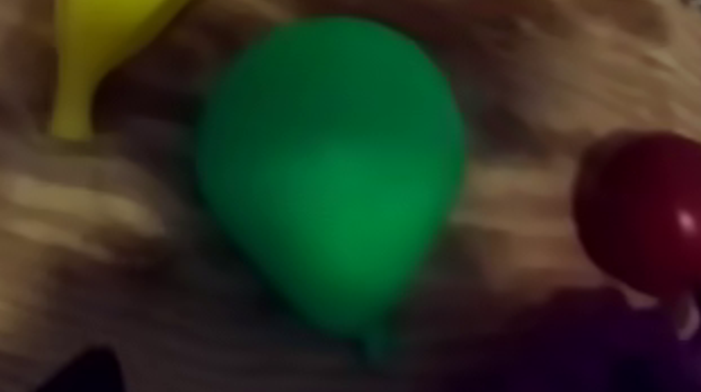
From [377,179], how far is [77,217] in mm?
88

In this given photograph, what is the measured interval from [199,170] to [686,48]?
6.69 inches

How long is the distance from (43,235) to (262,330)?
68 millimetres

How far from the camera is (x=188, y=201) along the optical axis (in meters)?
0.247

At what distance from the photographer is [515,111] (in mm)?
272

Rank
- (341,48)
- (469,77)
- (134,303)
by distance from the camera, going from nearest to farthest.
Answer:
(341,48)
(134,303)
(469,77)

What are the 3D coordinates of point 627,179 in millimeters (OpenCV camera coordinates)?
(81, -5, 248)

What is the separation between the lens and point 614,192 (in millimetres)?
250

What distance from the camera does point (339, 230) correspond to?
0.693 ft

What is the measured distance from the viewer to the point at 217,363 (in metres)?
0.245

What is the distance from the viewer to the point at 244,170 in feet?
0.695

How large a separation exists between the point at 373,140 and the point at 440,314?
75 millimetres

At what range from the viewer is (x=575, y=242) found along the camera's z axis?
0.893ft

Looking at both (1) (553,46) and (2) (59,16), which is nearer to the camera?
(2) (59,16)

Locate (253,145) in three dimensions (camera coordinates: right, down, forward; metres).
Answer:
(-0.023, -0.012, 0.210)

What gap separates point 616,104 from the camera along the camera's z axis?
0.279 meters

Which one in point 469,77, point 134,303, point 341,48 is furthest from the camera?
point 469,77

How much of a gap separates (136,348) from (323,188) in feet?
0.253

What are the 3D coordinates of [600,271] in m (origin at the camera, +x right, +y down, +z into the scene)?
(0.080, 0.024, 0.272)

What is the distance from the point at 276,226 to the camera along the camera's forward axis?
0.212 m

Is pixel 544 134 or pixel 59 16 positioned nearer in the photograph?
pixel 59 16

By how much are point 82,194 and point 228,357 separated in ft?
0.203

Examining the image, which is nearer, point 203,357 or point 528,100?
point 203,357
